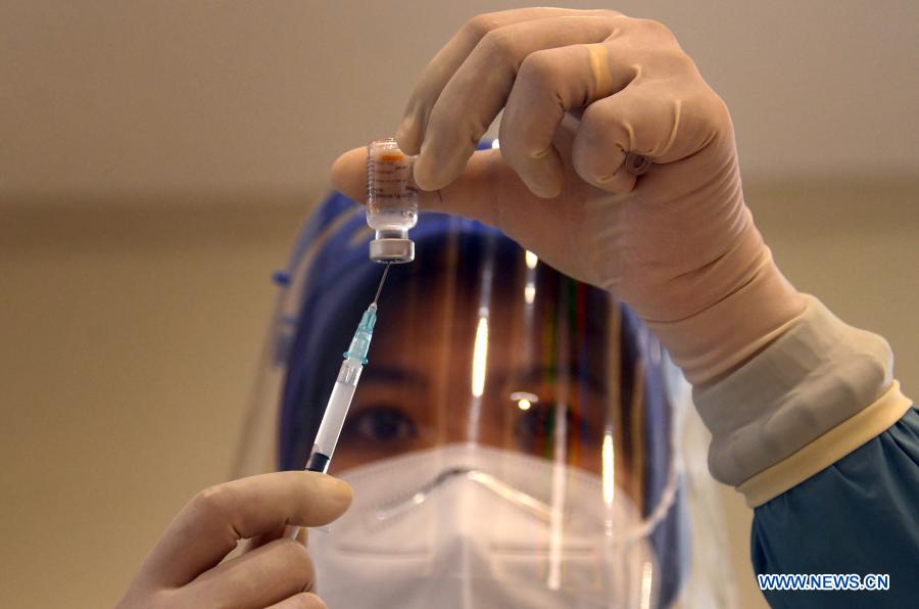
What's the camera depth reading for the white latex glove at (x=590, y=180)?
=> The camera depth at the white latex glove at (x=590, y=180) is 42.4 centimetres.
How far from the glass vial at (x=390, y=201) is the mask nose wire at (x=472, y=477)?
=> The segment joining the mask nose wire at (x=472, y=477) and the glass vial at (x=390, y=201) has a length of 14.6 centimetres.
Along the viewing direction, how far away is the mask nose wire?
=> The camera depth at the mask nose wire is 54.7 centimetres.
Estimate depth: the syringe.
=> The distance from the camera to the syringe is 41.7 centimetres.
